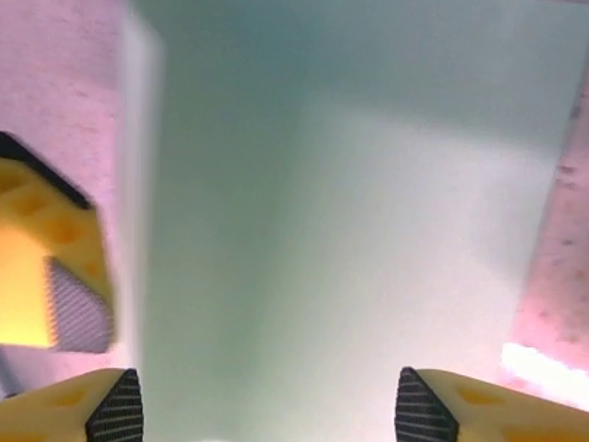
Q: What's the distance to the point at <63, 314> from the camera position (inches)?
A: 5.7
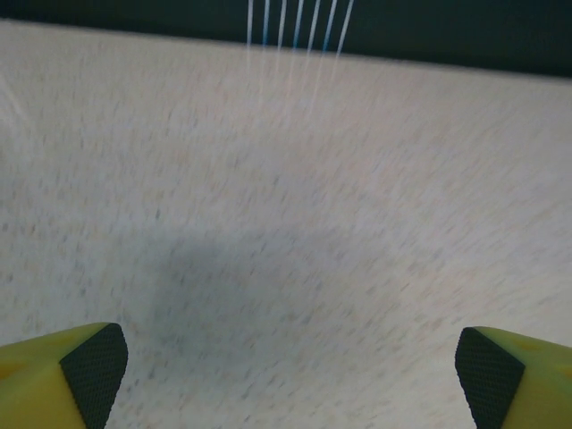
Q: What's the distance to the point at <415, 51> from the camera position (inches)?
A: 17.4
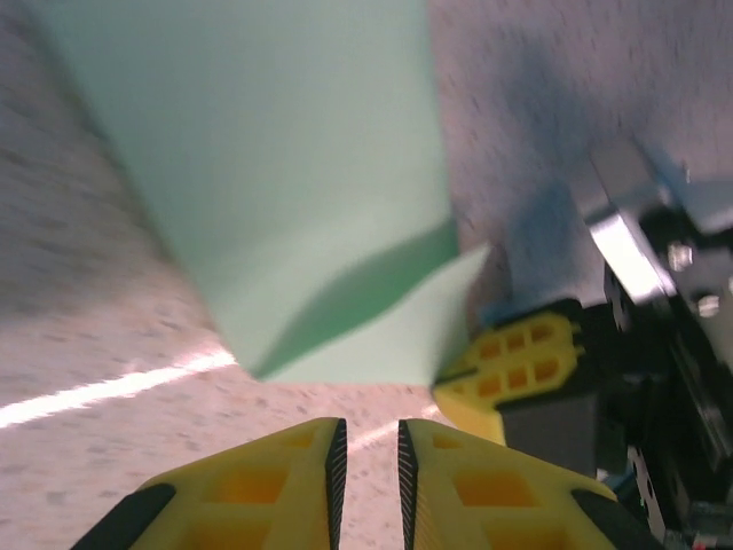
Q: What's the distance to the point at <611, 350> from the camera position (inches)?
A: 6.2
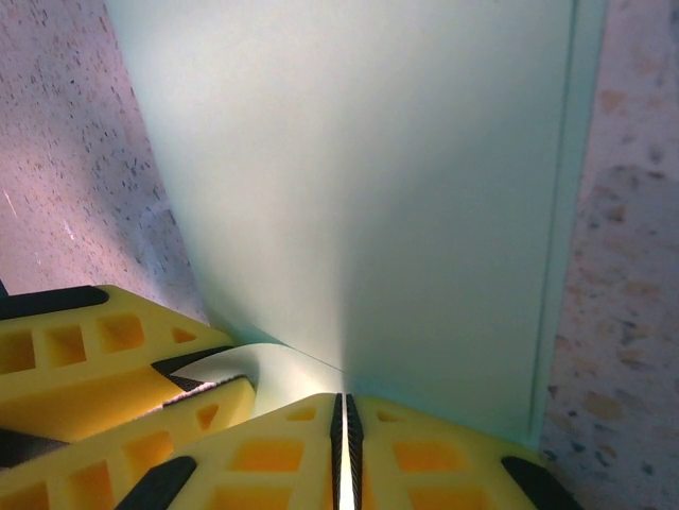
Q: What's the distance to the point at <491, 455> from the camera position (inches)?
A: 2.5
